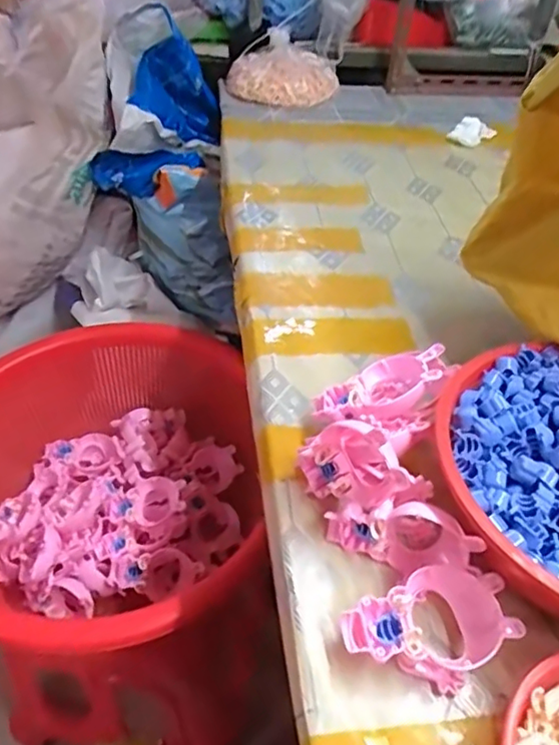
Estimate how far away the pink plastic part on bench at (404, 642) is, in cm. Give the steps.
Edges: (352, 653), (499, 576)
Physical span ≈ 10.2 cm
Apparent span = √((499 − 352)² + (653 − 576)²) = 166 px
Focal length ≈ 570 px
Distance from the camera = focal length × physical span / apparent span = 570 × 10.2 / 166 = 35.0 cm
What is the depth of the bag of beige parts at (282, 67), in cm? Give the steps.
Edges: (225, 81), (338, 81)
Physical span ≈ 20.5 cm
Apparent span = 338 − 225 = 113 px
Distance from the camera = focal length × physical span / apparent span = 570 × 20.5 / 113 = 103.4 cm
